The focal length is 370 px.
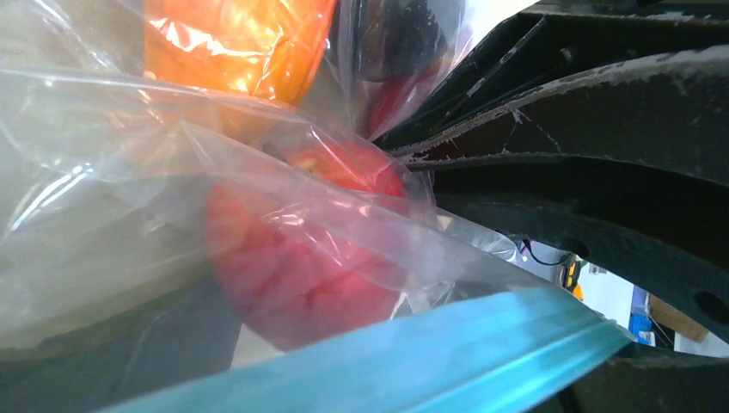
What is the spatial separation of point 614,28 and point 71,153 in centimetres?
14.1

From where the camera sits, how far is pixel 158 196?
0.112 meters

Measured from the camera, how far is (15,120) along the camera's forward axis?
3.56 inches

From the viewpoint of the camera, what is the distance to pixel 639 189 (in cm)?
8.6

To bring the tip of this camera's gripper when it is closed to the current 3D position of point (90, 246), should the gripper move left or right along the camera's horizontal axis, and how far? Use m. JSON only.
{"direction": "left", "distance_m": 0.069}

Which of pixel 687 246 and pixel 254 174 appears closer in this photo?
pixel 687 246

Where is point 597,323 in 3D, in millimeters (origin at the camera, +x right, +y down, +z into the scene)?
(46, 23, 74)

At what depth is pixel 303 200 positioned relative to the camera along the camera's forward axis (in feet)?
0.343

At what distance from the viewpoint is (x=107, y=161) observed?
10.4cm

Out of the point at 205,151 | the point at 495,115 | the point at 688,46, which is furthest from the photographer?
the point at 205,151

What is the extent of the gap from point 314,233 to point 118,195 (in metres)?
0.059

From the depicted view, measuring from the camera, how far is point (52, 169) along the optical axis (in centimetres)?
9.5

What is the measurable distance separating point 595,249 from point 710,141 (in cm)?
3.9

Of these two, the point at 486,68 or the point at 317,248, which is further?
the point at 486,68

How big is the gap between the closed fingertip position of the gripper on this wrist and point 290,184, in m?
0.054

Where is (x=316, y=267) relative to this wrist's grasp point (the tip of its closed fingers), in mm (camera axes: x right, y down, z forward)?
(-6, -10, -54)

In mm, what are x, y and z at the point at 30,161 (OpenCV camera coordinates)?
(-85, -12, 92)

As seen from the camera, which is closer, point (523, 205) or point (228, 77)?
point (523, 205)

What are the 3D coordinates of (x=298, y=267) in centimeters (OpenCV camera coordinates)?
(-1.8, 1.5, 9.5)

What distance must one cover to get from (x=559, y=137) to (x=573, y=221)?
0.023 meters

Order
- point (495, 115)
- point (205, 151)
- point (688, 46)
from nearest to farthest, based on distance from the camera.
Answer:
point (688, 46), point (495, 115), point (205, 151)

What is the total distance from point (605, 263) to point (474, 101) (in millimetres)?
62

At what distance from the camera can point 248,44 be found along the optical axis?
123mm

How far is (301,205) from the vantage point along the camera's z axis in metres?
0.104

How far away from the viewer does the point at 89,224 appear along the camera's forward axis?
0.331ft
